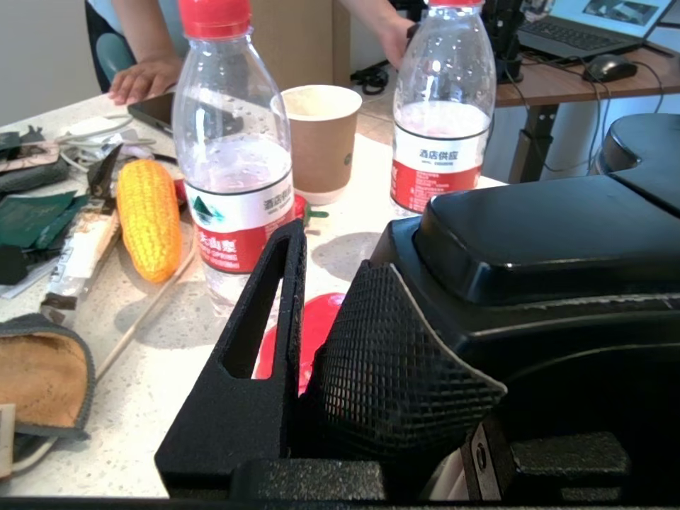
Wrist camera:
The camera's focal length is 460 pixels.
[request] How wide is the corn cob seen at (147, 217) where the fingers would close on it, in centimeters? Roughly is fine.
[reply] Around 5 cm
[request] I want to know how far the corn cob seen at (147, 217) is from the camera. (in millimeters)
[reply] Around 361 mm
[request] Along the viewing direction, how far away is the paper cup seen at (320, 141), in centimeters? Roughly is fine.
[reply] Around 40 cm
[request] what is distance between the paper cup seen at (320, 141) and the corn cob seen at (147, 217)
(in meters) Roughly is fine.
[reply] Around 0.16 m
